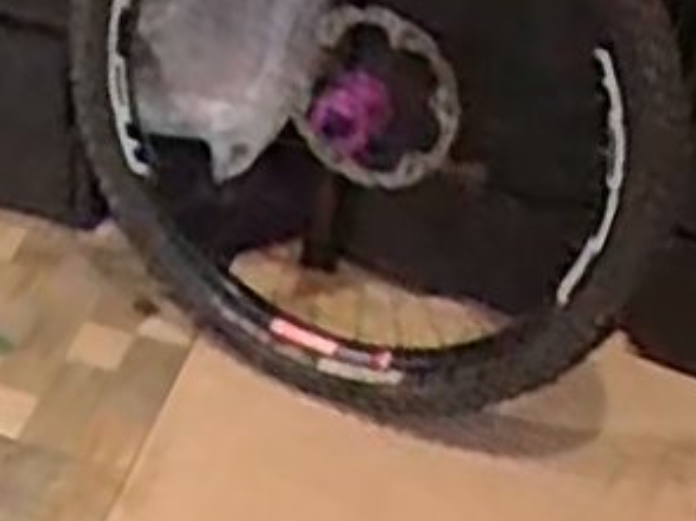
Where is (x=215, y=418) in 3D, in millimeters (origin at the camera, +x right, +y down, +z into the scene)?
(-148, 177, 1802)

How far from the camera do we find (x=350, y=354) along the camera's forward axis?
1.80m

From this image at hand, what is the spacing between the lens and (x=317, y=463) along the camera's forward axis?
1.73 m

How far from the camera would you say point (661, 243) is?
5.649 feet

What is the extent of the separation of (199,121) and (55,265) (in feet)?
0.94

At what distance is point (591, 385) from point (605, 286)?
118mm

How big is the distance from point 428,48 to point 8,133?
66.6 centimetres

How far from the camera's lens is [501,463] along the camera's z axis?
1.77 meters

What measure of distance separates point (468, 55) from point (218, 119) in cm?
30.7

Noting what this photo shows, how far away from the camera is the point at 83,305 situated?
1927 mm

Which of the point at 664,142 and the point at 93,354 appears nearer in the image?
the point at 664,142

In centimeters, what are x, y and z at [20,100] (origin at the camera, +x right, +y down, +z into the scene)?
(-41.2, -20.2, 200.8)

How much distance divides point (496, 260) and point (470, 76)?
1.031 feet

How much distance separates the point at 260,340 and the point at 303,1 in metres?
0.39

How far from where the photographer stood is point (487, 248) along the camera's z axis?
191.0cm

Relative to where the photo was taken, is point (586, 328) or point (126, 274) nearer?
point (586, 328)

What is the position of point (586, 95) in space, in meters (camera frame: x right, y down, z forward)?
(0.245, -0.170, 1.692)

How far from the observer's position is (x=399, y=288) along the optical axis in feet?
6.37

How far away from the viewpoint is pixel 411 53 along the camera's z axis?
1662 millimetres

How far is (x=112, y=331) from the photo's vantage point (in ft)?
6.23

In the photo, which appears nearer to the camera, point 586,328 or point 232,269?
point 586,328
